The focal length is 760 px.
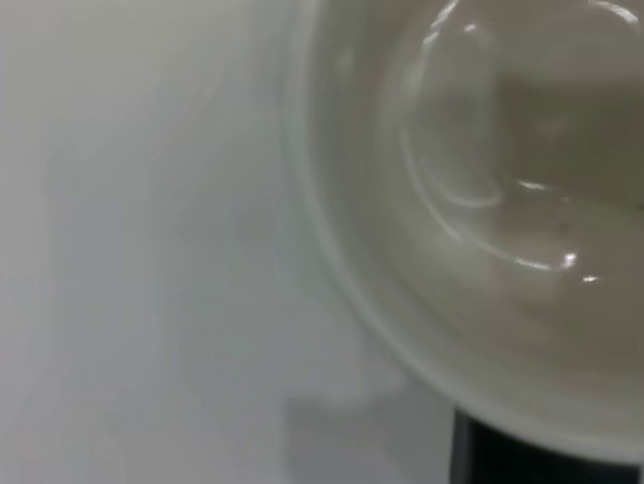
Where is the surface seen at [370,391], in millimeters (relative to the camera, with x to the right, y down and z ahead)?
(12, 38, 192)

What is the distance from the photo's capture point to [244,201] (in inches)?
7.45

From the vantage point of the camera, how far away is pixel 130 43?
0.192 m

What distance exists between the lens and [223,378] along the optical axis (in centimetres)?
19.6

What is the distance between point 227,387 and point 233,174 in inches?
2.16

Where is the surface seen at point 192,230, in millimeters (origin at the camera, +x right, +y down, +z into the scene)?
(-33, -3, 193)

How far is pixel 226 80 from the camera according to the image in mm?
187

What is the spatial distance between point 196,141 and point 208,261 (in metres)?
0.030

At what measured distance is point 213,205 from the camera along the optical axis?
0.627 feet

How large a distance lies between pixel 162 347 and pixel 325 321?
0.044m

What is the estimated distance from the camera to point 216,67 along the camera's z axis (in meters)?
0.187

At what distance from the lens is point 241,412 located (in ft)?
0.643

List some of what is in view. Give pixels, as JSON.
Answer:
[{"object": "cup", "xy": [521, 182]}]

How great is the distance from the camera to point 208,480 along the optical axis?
0.659ft
